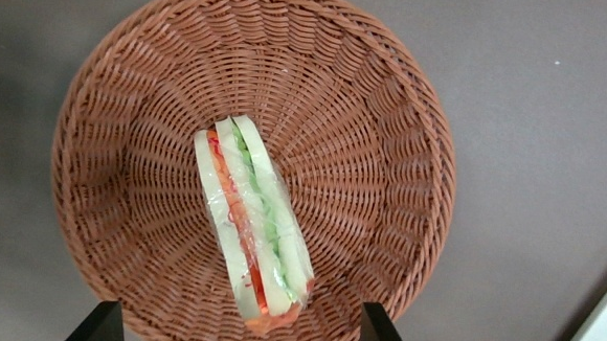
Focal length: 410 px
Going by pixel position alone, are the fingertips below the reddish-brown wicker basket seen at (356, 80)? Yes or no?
Yes.
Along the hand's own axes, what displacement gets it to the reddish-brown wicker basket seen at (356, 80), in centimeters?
Right by 7.4 cm; up by 10.2 cm; forward by 16.1 cm.
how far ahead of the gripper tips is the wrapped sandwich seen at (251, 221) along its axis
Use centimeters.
Roughly 9.7 cm.
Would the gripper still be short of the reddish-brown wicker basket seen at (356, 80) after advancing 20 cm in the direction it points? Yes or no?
No.
